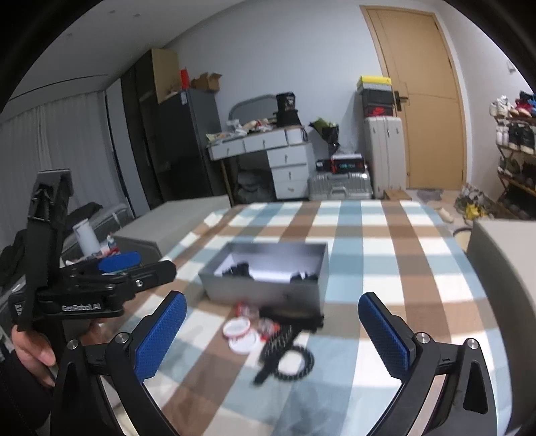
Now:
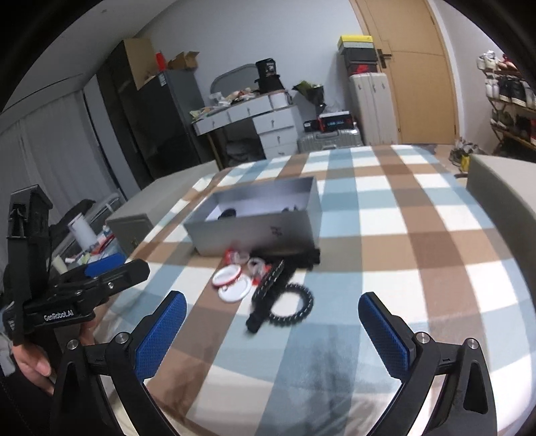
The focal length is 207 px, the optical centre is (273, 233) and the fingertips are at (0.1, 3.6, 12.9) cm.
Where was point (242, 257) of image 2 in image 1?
[251, 312]
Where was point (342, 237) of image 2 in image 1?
[345, 304]
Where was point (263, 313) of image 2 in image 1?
[269, 368]
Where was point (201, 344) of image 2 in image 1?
[209, 387]
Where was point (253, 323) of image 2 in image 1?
[259, 376]
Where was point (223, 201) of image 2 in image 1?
[236, 250]
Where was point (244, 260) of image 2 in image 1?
[253, 314]
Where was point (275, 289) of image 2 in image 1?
[281, 348]
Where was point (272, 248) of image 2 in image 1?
[280, 308]
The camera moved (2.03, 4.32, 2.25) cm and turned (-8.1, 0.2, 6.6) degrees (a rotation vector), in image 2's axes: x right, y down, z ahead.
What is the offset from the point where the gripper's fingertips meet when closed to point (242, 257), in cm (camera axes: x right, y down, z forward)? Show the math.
Match in image 1: (251, 312)
Lens distortion: too large to triangulate
Estimated depth ~ 27.0 cm
Right of the camera ~ -4.1 cm
Down from the camera ~ 3.3 cm
From the fingertips = (right, down, depth) - fingertips = (-4.1, 3.3, 27.0) - (0.1, 3.6, 12.9) = (-4.2, -0.3, 14.1) cm
Is that point where the fingertips would close? no
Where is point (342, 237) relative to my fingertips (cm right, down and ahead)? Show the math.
Match in image 1: (345, 304)
Lens distortion: too large to triangulate
Estimated depth ~ 25.6 cm
Right of the camera ~ 8.9 cm
Down from the camera ~ 0.6 cm
From the fingertips = (right, down, depth) - fingertips = (8.9, 0.6, 25.6) - (0.1, 3.6, 12.9) = (8.8, -3.0, 12.7) cm
Is that point where the fingertips would close? no
